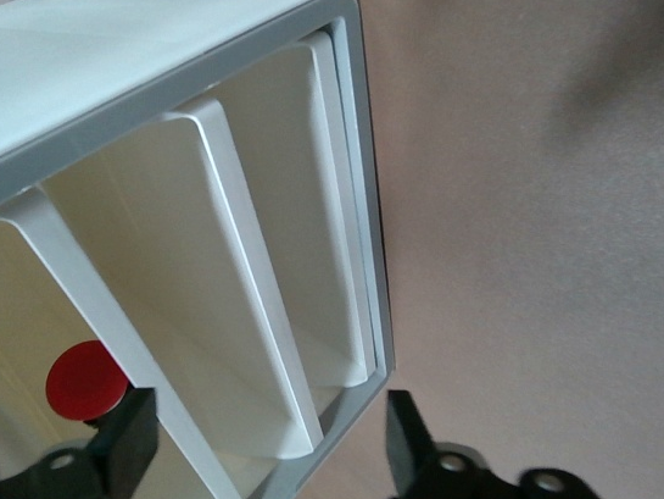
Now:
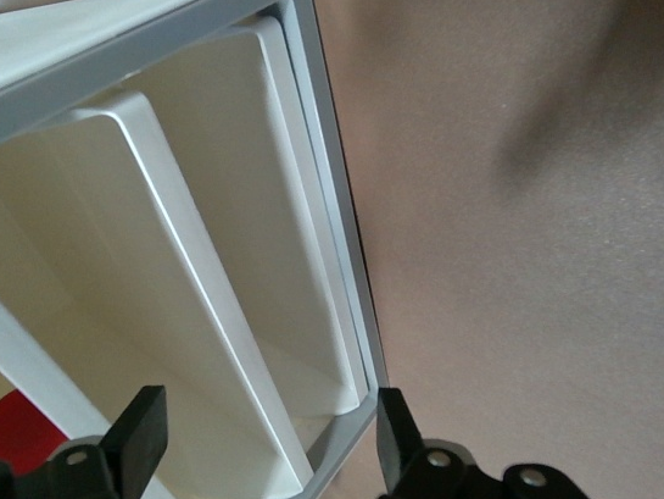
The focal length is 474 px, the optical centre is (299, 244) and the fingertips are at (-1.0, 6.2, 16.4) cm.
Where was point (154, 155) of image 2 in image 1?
[223, 154]
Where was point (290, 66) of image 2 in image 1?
[335, 74]
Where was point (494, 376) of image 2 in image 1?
[493, 360]
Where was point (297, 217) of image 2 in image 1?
[328, 208]
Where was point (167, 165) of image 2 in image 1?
[232, 163]
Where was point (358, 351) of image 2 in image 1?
[370, 332]
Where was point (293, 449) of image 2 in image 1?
[308, 414]
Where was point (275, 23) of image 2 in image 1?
[327, 38]
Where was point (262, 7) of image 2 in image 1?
[319, 27]
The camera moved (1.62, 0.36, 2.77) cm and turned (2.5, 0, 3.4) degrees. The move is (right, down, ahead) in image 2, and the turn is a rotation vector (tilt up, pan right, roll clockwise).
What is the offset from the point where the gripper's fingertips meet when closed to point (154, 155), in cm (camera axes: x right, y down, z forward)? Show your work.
Same point in image 1: (223, 154)
Lens distortion: small
Without the rotation = (223, 154) rotated by (-2.5, 0, -3.4) degrees = (219, 180)
Parallax in x = 219 - 154 = 65 px
Pixels from centre = 219 - 299 = -80 px
Depth = (focal length * move right - pixels from centre * move ahead) / parallax = (474 * 1.62 - (-80) * 2.77) / 65 = (767.88 - (-221.6)) / 65 = 989.48 / 65 = 15.2 cm
Right of the camera = (x - centre x) * depth / focal length = (154 - 299) * 15.2 / 474 = -4.6 cm
Down from the camera = (y - centre y) * depth / focal length = (155 - 244) * 15.2 / 474 = -2.9 cm
From the fingertips = (right, down, depth) - fingertips = (-4.6, -2.9, 15.2) - (-1.0, 6.2, 16.4) = (-3.6, -9.1, -1.2) cm
Would the fingertips close on that exact spot? no
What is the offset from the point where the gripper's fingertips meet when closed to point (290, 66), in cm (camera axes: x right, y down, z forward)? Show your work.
Same point in image 1: (335, 74)
Lens distortion: small
Without the rotation = (335, 74) rotated by (-2.5, 0, -3.4) degrees = (325, 95)
Parallax in x = 325 - 290 = 35 px
Pixels from centre = 325 - 299 = 26 px
Depth = (focal length * move right - pixels from centre * move ahead) / parallax = (474 * 1.62 - 26 * 2.77) / 35 = (767.88 - 72.02) / 35 = 695.86 / 35 = 19.9 cm
Right of the camera = (x - centre x) * depth / focal length = (290 - 299) * 19.9 / 474 = -0.4 cm
Down from the camera = (y - centre y) * depth / focal length = (66 - 244) * 19.9 / 474 = -7.5 cm
From the fingertips = (right, down, depth) - fingertips = (-0.4, -7.5, 19.9) - (-1.0, 6.2, 16.4) = (0.6, -13.7, 3.5) cm
Would the fingertips close on that exact spot? no
